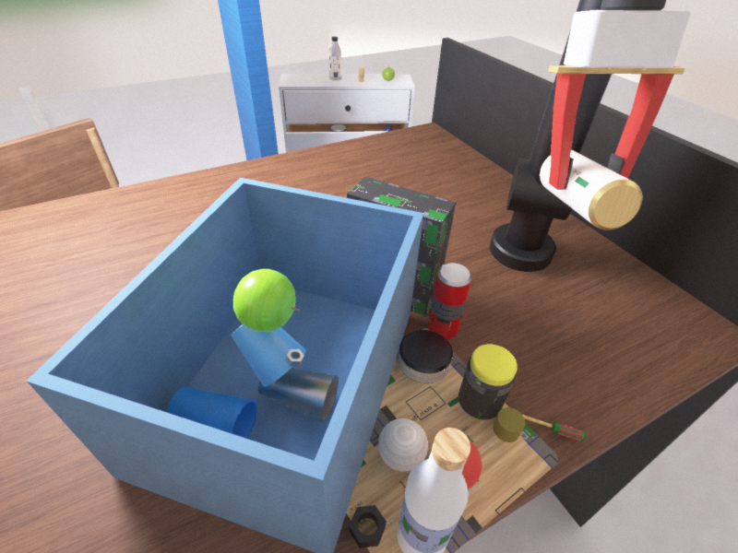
What distance separates the nut at x=294, y=354 from the camera? 55.1 centimeters, roughly.
What distance separates the bottle at x=434, y=495 from the camera? 39.0 centimeters, roughly.
What distance separates the can at x=449, y=300 from the camera? 66.8 centimeters, roughly.
What distance separates the spot at pixel x=156, y=482 from the camera? 50.8 centimeters, roughly.
What distance separates the spot at pixel x=323, y=512 from the camera? 39.9 centimeters, roughly.
What distance separates the spot at pixel x=62, y=128 from the camera? 144.8 centimeters, roughly.
Depth to the spot at pixel x=339, y=347, please. It's about 71.5 centimeters away.
